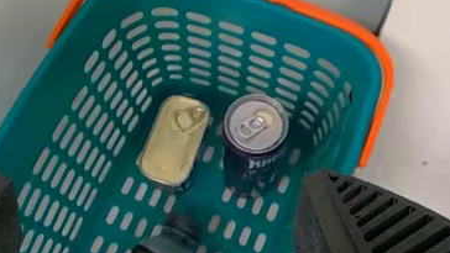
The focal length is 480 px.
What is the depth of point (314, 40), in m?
0.429
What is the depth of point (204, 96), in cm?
58.7
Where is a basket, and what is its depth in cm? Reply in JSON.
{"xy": [151, 32], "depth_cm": 50.2}
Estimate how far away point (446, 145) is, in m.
0.408
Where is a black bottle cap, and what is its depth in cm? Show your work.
Position in the image: (176, 221)
Endpoints: (166, 216), (201, 233)
Span in the image = √((201 − 166)² + (233 − 216)²) = 39 px
Physical span ≈ 3.9 cm
Depth = focal length × physical span ÷ span in the image = 480 × 3.9 ÷ 39 = 48.0 cm
